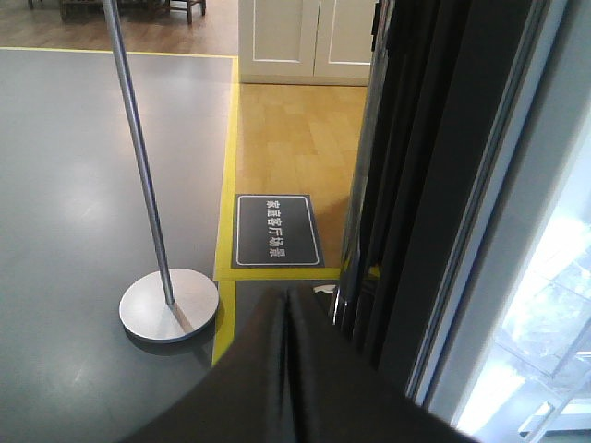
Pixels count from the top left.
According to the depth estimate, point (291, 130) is 8 ft from the camera.
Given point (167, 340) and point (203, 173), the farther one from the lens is point (203, 173).
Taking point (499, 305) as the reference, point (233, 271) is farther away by 4 ft.
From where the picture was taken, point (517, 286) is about 1 ft away.
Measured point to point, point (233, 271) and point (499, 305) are 4 ft apart.
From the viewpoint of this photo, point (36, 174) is 6 ft away.
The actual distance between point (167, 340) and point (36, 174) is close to 4 ft.
